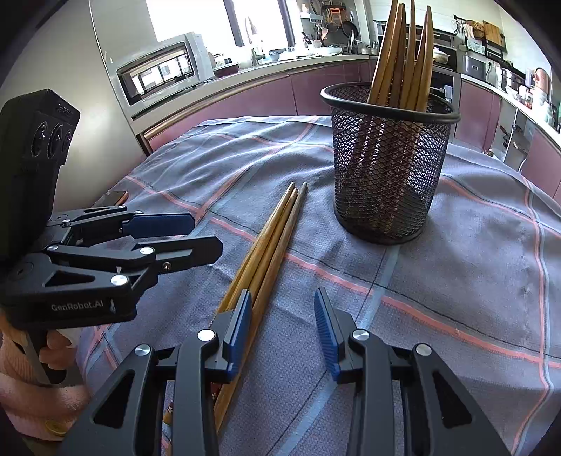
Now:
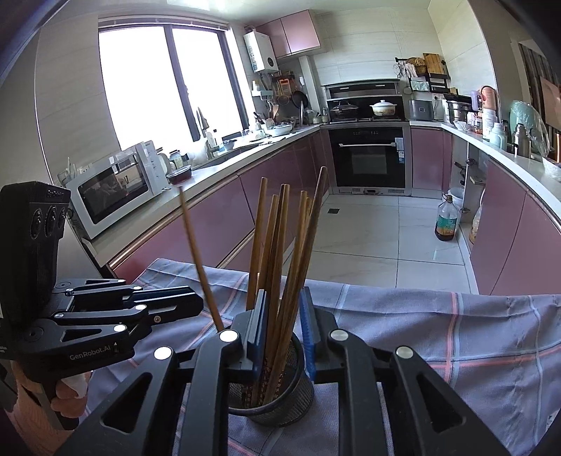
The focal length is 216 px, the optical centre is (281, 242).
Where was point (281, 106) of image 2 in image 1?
[330, 32]
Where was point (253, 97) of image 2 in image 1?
[302, 19]
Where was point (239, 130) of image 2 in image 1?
[284, 47]
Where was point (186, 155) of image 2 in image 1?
[229, 59]
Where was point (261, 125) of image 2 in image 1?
[308, 44]
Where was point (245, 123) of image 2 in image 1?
[291, 42]
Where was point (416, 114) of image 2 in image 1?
[469, 70]
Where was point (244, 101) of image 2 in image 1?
[292, 22]
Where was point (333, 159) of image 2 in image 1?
hidden
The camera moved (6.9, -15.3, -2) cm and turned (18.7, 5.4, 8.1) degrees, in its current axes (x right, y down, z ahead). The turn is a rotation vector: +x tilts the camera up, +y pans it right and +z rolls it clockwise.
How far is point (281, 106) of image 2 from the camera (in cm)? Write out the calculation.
In image 1: (330, 32)
Lens distortion: too large to triangulate
Estimated depth ≈ 211.4 cm
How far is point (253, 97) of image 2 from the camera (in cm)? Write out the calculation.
In image 1: (302, 19)
Lens distortion: too large to triangulate
Estimated depth ≈ 184.4 cm
